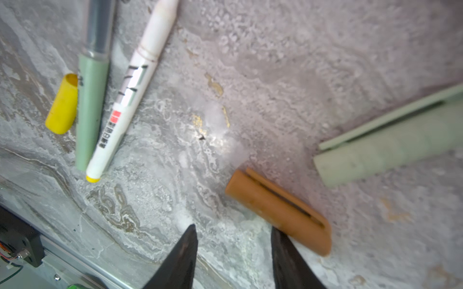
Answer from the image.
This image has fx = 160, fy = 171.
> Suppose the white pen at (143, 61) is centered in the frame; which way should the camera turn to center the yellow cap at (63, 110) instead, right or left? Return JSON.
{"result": "left"}
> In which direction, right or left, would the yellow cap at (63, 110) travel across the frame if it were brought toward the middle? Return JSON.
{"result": "right"}
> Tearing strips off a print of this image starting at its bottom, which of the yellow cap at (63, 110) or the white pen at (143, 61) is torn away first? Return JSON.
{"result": "the yellow cap"}
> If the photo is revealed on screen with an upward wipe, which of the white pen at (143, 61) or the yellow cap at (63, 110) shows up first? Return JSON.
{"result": "the yellow cap"}
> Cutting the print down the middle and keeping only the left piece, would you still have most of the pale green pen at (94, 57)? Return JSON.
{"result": "yes"}
